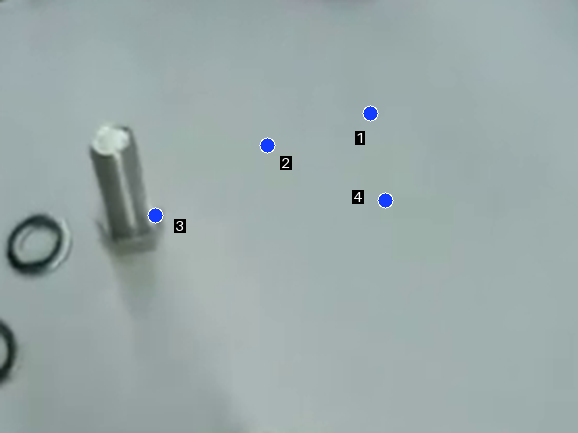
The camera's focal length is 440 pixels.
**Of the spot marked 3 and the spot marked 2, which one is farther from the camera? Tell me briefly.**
the spot marked 2

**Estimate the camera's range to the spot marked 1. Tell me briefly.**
The camera is 0.300 meters from the spot marked 1.

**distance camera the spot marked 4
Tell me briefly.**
It's about 0.256 meters away.

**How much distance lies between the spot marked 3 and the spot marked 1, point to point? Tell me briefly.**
Close to 0.168 meters.

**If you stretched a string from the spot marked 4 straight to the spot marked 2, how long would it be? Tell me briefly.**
Looks like 0.078 meters.

